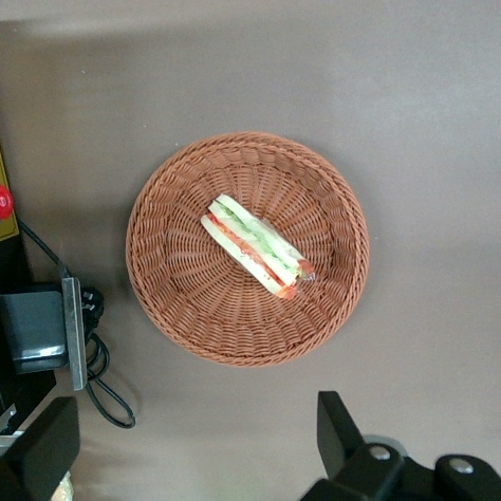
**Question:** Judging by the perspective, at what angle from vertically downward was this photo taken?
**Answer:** 16 degrees

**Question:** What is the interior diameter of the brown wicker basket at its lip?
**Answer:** 27.3 cm

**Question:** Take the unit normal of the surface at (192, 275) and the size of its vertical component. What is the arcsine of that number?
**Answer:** 89 degrees

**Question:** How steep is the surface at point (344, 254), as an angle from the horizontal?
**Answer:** 62 degrees

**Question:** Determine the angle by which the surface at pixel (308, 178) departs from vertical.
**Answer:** 29 degrees

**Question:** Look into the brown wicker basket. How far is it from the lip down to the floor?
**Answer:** 4.4 cm

